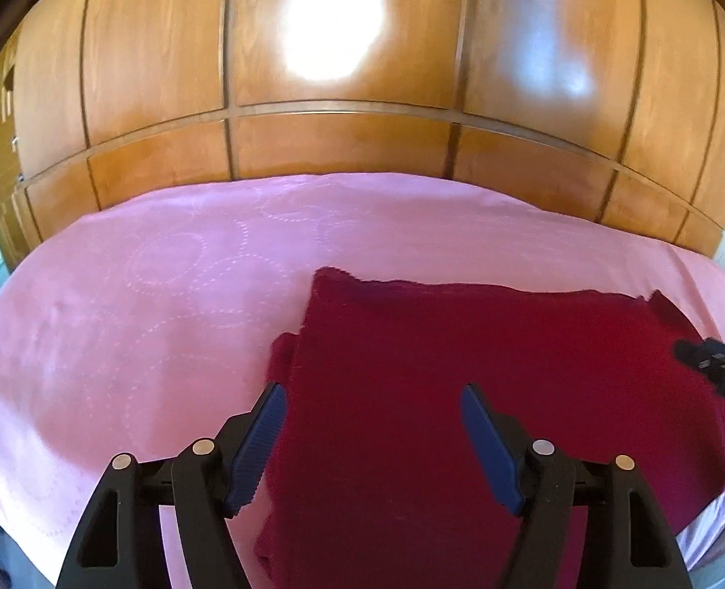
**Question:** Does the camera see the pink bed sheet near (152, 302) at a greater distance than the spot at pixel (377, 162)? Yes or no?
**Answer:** No

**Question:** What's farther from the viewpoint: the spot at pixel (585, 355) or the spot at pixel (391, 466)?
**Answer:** Farther: the spot at pixel (585, 355)

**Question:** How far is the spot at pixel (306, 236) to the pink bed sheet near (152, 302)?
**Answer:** 17.2 centimetres or so.

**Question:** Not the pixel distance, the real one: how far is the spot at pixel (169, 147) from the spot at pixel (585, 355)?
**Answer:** That's roughly 66.7 centimetres.

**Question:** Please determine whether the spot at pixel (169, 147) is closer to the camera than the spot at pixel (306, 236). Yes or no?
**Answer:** No

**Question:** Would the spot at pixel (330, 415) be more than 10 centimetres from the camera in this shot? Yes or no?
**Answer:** Yes

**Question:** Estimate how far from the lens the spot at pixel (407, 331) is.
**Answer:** Estimated at 21.1 centimetres.

